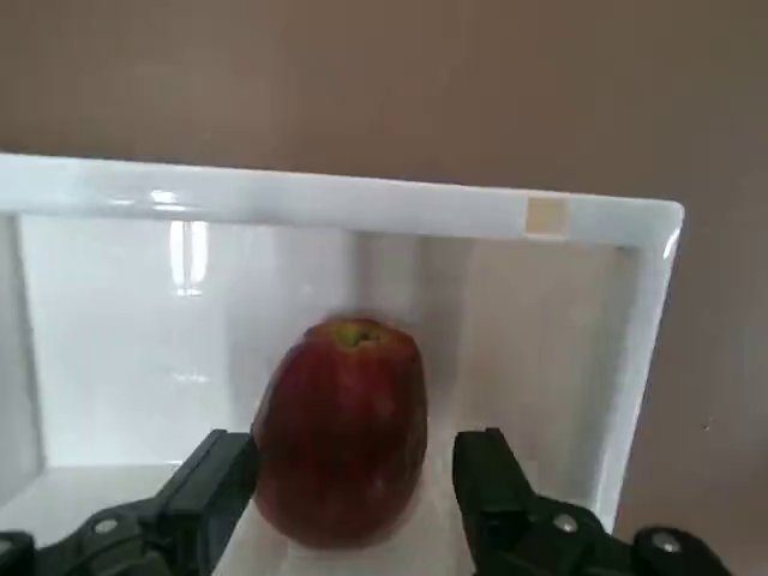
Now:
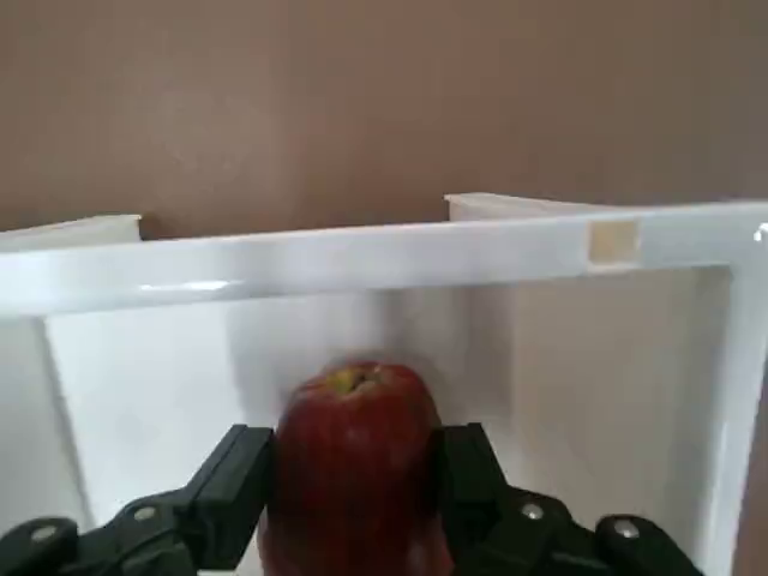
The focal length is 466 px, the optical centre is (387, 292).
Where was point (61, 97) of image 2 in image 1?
[76, 48]
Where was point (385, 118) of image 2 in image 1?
[377, 119]
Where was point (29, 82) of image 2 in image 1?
[46, 27]
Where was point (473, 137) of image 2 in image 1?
[453, 149]
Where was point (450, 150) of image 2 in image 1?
[431, 158]
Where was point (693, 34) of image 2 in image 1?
[650, 93]
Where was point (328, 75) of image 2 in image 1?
[331, 71]
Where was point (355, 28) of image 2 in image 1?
[362, 34]
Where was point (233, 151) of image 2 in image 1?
[233, 126]
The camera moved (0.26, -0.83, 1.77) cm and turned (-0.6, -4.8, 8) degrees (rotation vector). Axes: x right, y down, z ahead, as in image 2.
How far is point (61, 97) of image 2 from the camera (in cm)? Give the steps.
Same point in image 1: (76, 48)
Lens distortion: small
Corrected for the turn = (76, 48) rotated by (0.6, 4.8, -8) degrees = (99, 96)
Parallax in x = 99 - 61 = 38 px
Pixels from centre = 99 - 387 = -288 px
Depth = (focal length * move right - pixels from centre * move ahead) / parallax = (466 * 0.26 - (-288) * 1.77) / 38 = (121.16 - (-509.76)) / 38 = 630.92 / 38 = 16.6 cm
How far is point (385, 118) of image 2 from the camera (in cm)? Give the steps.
Same point in image 1: (377, 119)
Lens distortion: small
Corrected for the turn = (377, 119) rotated by (0.6, 4.8, -8) degrees = (392, 114)
Parallax in x = 392 - 385 = 7 px, too small to triangulate
Depth: about 18.1 cm
